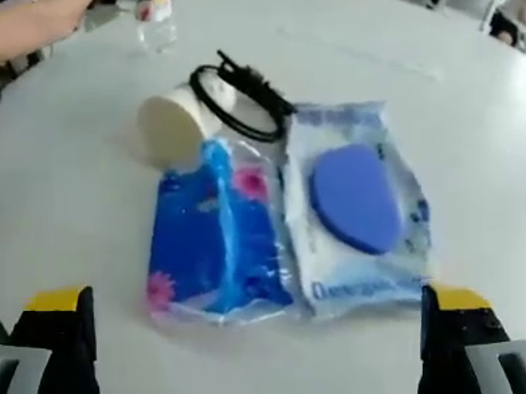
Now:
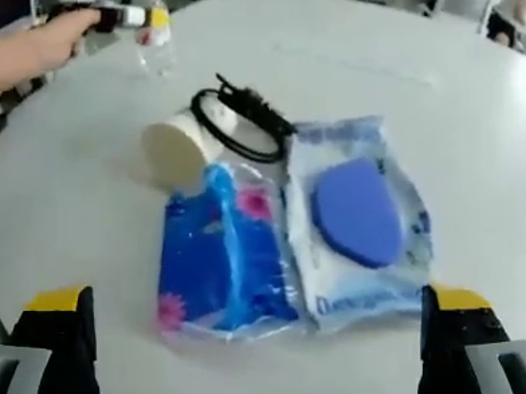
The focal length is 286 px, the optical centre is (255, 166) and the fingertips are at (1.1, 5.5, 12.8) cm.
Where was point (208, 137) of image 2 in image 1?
[207, 112]
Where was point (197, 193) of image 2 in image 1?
[193, 170]
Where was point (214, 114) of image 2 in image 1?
[213, 90]
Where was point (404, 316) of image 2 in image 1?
[402, 306]
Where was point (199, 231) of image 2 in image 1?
[193, 208]
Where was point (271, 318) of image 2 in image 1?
[265, 301]
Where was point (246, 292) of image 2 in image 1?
[239, 274]
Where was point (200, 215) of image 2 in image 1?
[195, 191]
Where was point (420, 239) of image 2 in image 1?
[419, 227]
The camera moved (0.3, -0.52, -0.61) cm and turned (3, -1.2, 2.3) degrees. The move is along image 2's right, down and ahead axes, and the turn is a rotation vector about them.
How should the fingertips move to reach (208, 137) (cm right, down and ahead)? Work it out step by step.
In image 1: (207, 112)
Lens distortion: small
Without the rotation = (207, 112) rotated by (-3, 1.2, -2.3) degrees = (212, 129)
Parallax in y = 129 - 137 = -8 px, too small to triangulate
Depth by eye ≈ 24.0 cm
Right of the camera = (x - centre x) × depth / focal length = (208 - 255) × 24.0 / 286 = -3.9 cm
Down from the camera = (y - centre y) × depth / focal length = (137 - 166) × 24.0 / 286 = -2.4 cm
Offset = (right, down, depth) - fingertips = (-3.9, -2.4, 24.0) - (1.1, 5.5, 12.8) = (-5.0, -7.9, 11.2) cm
Between the fingers? no
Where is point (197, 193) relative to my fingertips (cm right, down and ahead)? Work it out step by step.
In image 1: (193, 170)
Lens distortion: small
Without the rotation = (193, 170) rotated by (-3, 1.2, -2.3) degrees = (200, 187)
Parallax in y = 187 - 193 = -6 px, too small to triangulate
Depth by eye ≈ 23.5 cm
Right of the camera = (x - centre x) × depth / focal length = (197 - 255) × 23.5 / 286 = -4.8 cm
Down from the camera = (y - centre y) × depth / focal length = (193 - 166) × 23.5 / 286 = 2.2 cm
Offset = (right, down, depth) - fingertips = (-4.8, 2.2, 23.5) - (1.1, 5.5, 12.8) = (-5.9, -3.3, 10.7) cm
Between the fingers? no
